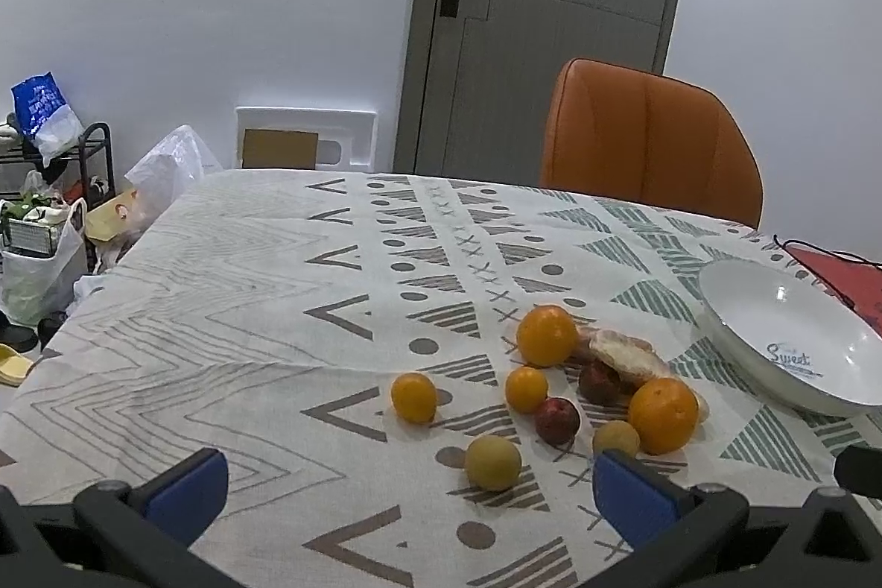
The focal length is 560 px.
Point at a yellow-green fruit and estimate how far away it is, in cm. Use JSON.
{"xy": [492, 457], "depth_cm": 25.0}
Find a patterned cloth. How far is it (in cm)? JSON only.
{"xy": [260, 323], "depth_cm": 34.1}
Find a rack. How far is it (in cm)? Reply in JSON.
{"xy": [94, 141], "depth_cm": 158.7}
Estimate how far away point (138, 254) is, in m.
0.406
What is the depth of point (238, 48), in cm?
156.3
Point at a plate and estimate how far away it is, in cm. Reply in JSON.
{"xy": [773, 323], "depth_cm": 42.7}
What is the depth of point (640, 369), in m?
0.307
